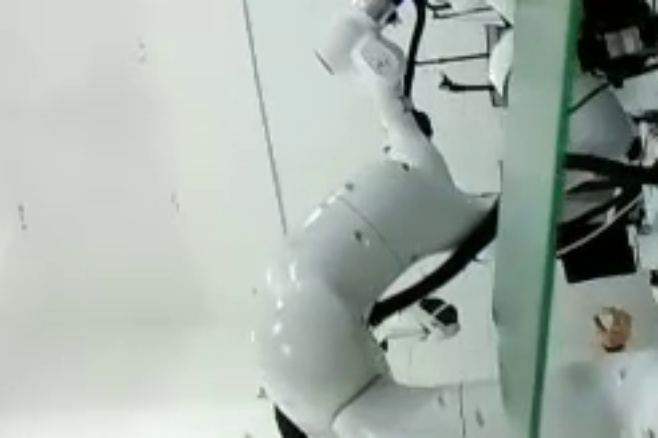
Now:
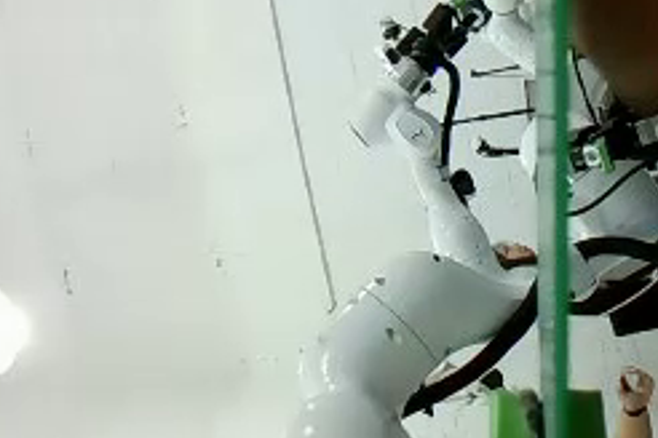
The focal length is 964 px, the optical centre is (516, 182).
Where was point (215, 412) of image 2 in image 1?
[168, 348]
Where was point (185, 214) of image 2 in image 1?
[143, 149]
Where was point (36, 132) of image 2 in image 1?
out of view
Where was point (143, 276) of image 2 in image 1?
[99, 210]
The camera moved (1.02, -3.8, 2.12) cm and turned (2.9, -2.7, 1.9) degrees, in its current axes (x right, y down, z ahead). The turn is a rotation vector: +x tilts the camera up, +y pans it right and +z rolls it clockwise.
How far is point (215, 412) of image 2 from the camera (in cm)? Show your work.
Same point in image 1: (168, 348)
Lens distortion: too large to triangulate
Depth ≈ 540.6 cm
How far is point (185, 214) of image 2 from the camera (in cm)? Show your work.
Same point in image 1: (143, 149)
Lens distortion: too large to triangulate
Depth ≈ 538.4 cm
